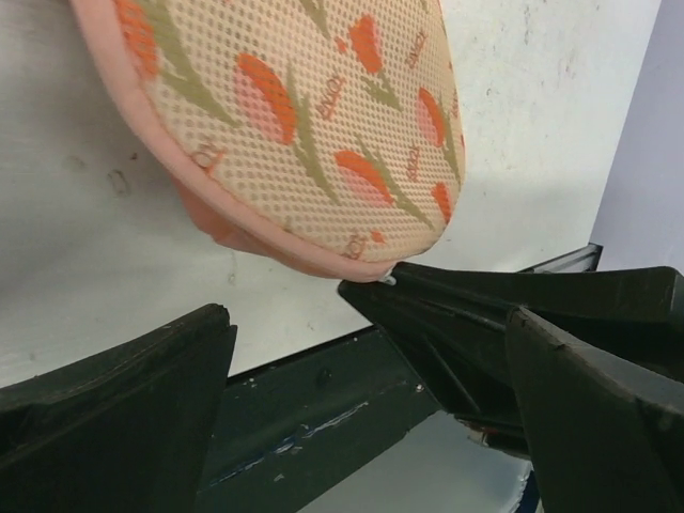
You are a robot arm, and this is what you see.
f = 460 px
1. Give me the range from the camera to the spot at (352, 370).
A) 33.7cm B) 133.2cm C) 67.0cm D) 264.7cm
A)
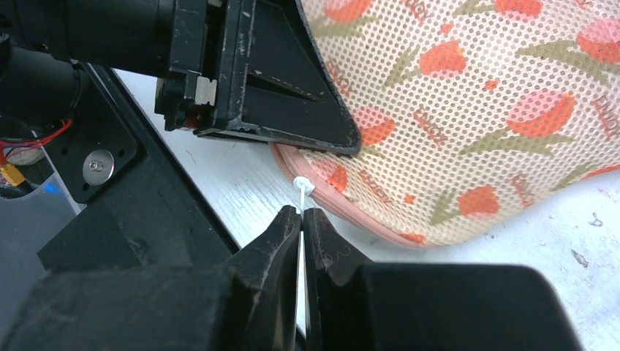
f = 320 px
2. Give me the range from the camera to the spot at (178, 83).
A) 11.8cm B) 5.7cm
A)
